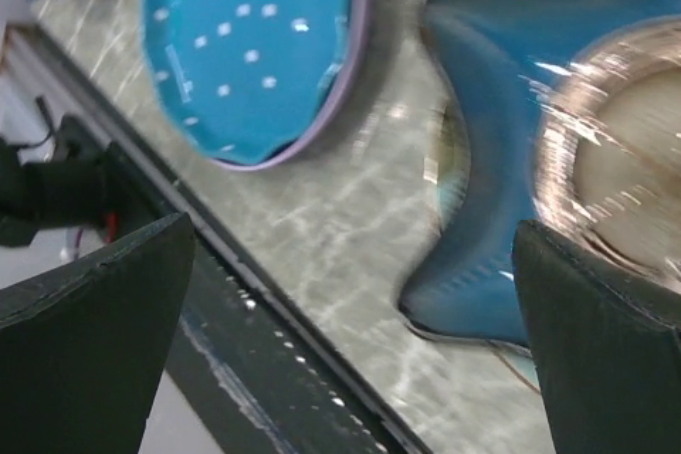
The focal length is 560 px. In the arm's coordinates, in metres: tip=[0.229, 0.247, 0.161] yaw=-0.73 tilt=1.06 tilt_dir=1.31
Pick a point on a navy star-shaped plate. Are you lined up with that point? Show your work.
Navy star-shaped plate: at (500, 178)
Going straight down, the gripper lands at: (511, 209)
Offset right in the image: about -0.003 m
Offset up in the image: about 0.012 m
Image right, in the arm's axes = (cos(yaw), sin(yaw)) = (cos(-0.73), sin(-0.73)) = (0.745, -0.667)
Image up, in the arm's axes = (-sin(yaw), cos(yaw)) = (0.667, 0.745)
Move = offset right * image right + offset up * image up = -0.003 * (0.745, -0.667) + 0.012 * (0.667, 0.745) = (0.006, 0.011) m
Target = tip + move = (0.229, 0.247) + (0.006, 0.011) = (0.235, 0.258) m
Distance to move = sqrt(0.006^2 + 0.011^2) = 0.013 m
Lined up (within 0.02 m)? 0.013 < 0.02, so yes
